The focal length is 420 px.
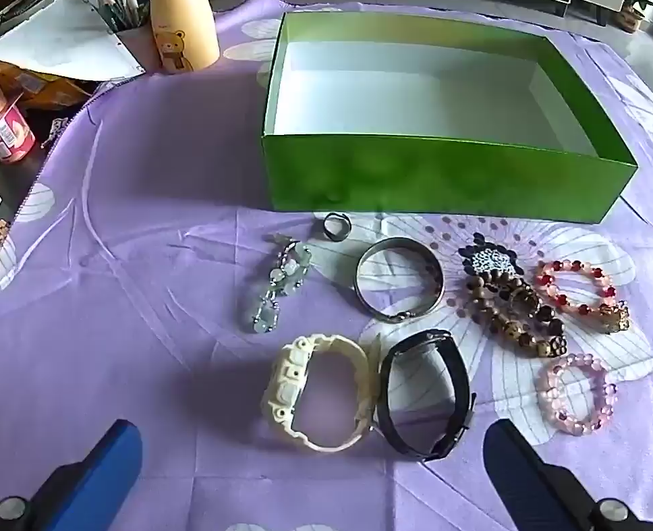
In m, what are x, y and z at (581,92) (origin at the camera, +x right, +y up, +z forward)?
(0.235, 0.165, 0.307)

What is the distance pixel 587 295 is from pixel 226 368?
0.26 metres

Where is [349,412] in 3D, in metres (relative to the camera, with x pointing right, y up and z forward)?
(0.014, -0.084, 0.226)

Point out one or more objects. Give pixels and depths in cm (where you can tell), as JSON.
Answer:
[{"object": "white watch", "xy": [320, 390], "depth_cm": 23.3}, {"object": "green box", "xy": [445, 173], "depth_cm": 26.6}, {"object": "purple cloth", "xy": [148, 293], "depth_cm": 26.7}, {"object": "silver bangle", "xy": [399, 277]}]

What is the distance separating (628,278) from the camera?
27.5 cm

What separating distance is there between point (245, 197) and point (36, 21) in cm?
40.1

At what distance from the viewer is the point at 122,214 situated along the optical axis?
0.31m

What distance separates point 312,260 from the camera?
28.2 centimetres

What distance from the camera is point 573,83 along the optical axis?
1.040 ft

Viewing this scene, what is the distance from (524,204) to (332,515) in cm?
25.3

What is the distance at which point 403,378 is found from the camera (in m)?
0.24

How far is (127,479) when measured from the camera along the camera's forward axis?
0.298ft

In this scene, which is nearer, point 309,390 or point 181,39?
point 309,390

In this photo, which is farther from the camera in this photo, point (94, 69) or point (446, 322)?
point (94, 69)

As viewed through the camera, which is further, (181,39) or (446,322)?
(181,39)

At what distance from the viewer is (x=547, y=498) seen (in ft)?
0.23

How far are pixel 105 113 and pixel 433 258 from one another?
0.37 m

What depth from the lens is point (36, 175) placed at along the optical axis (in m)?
0.35
